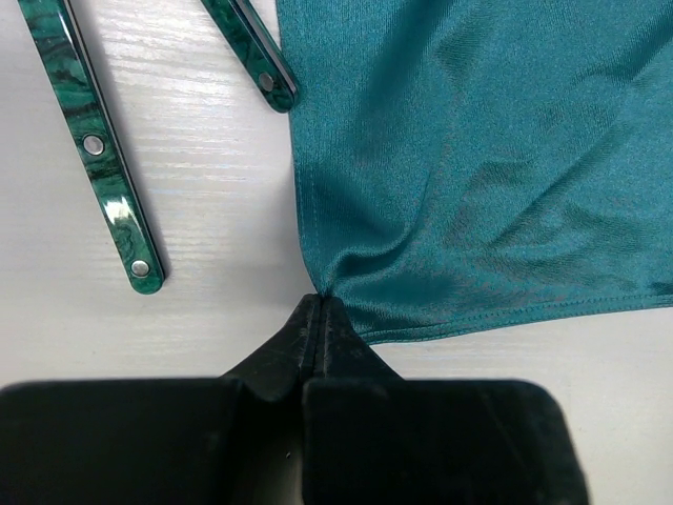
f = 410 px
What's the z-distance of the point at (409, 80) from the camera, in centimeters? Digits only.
14.3
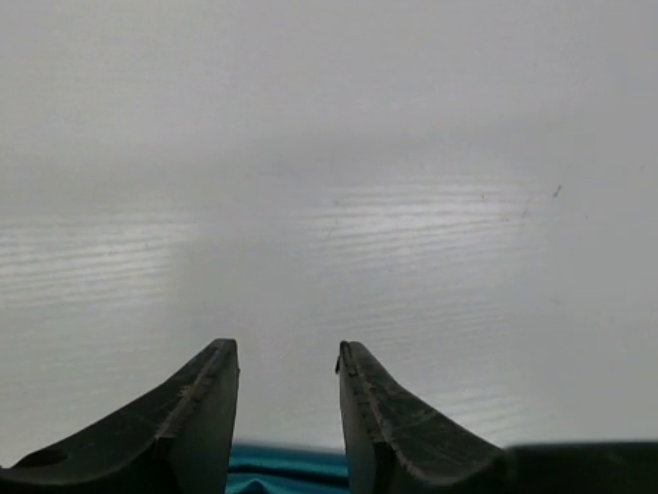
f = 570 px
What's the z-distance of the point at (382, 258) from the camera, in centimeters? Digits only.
24.2
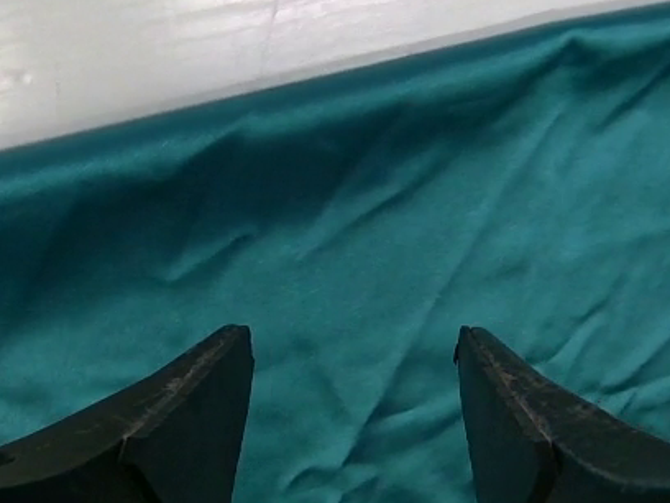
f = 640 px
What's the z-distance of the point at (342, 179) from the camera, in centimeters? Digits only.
20.0
